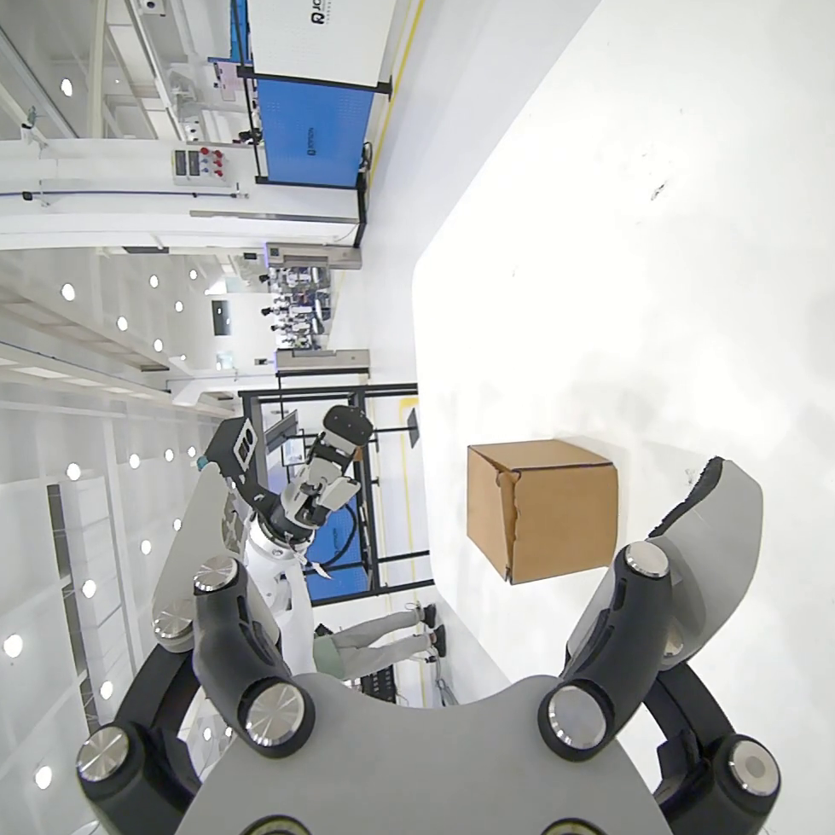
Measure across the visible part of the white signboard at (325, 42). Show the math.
Physical size: about 74.4 cm
Edges: (251, 42), (385, 42)
Size in the image = 385 - 251 = 134 px
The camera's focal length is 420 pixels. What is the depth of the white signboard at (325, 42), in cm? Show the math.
Distance from the camera = focal length * physical size / size in the image = 420 * 74.4 / 134 = 233.2 cm
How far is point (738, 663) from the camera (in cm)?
21.5
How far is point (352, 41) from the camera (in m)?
2.273
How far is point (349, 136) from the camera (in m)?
2.843
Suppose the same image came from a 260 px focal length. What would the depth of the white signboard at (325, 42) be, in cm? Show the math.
Distance from the camera = focal length * physical size / size in the image = 260 * 74.4 / 134 = 144.4 cm
